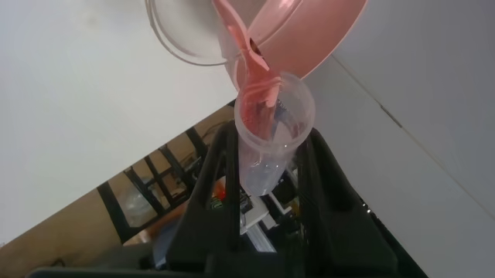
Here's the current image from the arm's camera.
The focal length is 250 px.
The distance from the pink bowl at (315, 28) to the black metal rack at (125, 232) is 81.5 cm.
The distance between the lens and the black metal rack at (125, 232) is 80.1 cm.
